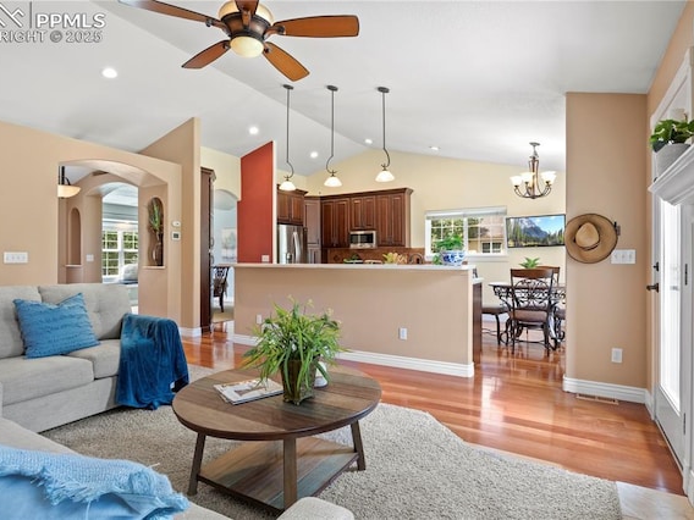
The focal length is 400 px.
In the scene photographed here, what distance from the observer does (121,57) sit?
13.4 feet

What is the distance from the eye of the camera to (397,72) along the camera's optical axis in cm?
352

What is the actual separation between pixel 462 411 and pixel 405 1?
2.81m

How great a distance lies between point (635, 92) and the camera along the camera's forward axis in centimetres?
311

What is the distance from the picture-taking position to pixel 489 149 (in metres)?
5.98

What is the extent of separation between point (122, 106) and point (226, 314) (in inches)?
176

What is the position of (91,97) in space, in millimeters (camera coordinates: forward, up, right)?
(4485, 1844, -2895)

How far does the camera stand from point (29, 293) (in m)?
2.88

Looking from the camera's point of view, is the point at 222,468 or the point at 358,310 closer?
the point at 222,468

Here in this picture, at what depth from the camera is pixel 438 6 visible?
2390mm

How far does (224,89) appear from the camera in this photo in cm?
520

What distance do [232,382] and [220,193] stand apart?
605cm

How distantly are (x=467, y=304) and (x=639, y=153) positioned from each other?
185 centimetres

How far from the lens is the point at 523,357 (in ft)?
15.1

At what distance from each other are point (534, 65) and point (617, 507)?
108 inches

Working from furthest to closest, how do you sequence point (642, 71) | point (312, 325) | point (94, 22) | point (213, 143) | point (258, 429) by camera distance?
point (213, 143), point (94, 22), point (642, 71), point (312, 325), point (258, 429)

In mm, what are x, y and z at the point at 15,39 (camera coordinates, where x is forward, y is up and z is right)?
(3539, 1970, -2965)

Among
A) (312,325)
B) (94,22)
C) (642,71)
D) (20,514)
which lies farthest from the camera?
(94,22)

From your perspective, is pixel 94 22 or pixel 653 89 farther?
pixel 94 22

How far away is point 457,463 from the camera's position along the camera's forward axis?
2.21 meters

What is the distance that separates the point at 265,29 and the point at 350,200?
584 cm

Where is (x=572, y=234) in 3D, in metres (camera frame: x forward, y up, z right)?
(3.35, 0.21, 1.88)

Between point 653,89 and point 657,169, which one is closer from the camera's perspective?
point 657,169
